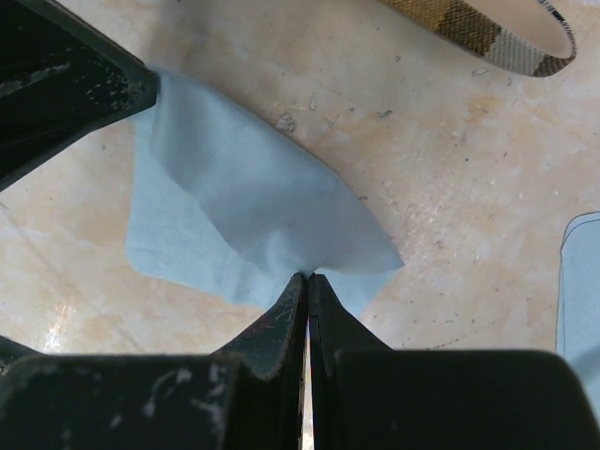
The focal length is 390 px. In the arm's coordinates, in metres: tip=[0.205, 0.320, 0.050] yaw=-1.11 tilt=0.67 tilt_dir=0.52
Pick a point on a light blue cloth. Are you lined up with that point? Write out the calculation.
Light blue cloth: at (237, 211)
Where the gripper would land if it went straight down: (313, 264)
Gap right in the image: about -0.034 m
Gap up in the image: about 0.021 m
Image right, in the arm's axes = (cos(yaw), sin(yaw)) = (cos(-1.11), sin(-1.11)) = (0.445, -0.896)
Image up, in the arm's axes = (-sin(yaw), cos(yaw)) = (0.896, 0.445)
Move = gap right * image right + gap up * image up = -0.034 * (0.445, -0.896) + 0.021 * (0.896, 0.445) = (0.004, 0.040) m
Goal = tip + move = (0.205, 0.320) + (0.004, 0.040) = (0.209, 0.360) m
Length of the move = sqrt(0.004^2 + 0.040^2) = 0.040 m
Lined up (within 0.02 m)? 0.040 >= 0.02, so no
